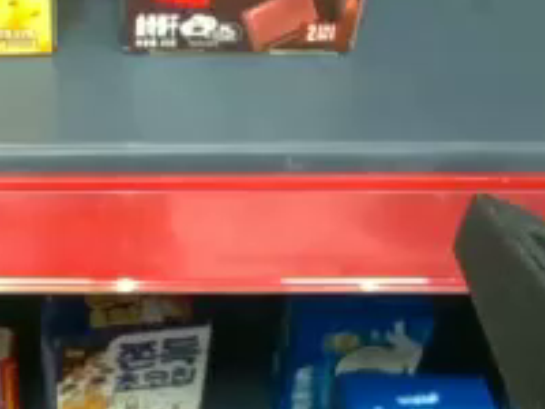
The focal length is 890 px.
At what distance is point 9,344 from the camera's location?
0.587m

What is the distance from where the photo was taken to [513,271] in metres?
0.123

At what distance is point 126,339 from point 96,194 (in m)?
0.270

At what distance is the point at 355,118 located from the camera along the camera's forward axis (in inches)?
13.55

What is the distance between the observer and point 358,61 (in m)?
0.377

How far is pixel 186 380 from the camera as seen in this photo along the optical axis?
59.0 centimetres

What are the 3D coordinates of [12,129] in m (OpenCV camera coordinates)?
(-0.090, -0.027, 0.306)

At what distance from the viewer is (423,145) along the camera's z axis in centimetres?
33.5

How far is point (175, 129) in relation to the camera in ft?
1.049

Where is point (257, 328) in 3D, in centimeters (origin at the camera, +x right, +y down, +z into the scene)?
(-1.4, 10.2, 76.1)

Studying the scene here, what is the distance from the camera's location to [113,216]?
301 mm

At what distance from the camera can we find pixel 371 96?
1.175 ft

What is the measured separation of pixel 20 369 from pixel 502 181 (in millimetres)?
427

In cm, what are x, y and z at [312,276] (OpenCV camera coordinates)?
(1.2, 2.5, 32.6)

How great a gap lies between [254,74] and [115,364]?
0.267 meters

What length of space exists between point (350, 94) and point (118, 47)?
0.090m
